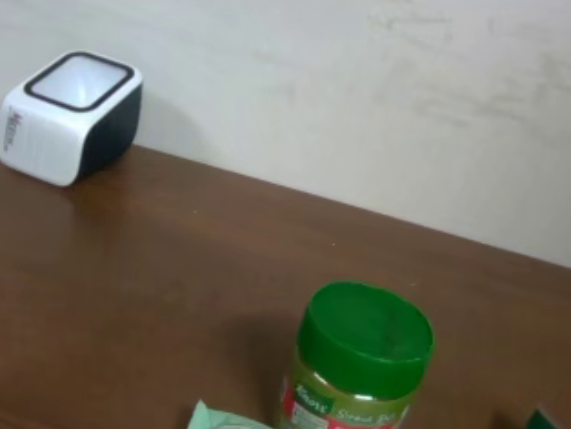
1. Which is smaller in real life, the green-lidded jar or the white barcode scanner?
The green-lidded jar
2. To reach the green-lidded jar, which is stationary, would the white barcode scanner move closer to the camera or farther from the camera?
Closer
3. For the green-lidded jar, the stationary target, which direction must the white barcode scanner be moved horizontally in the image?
Right
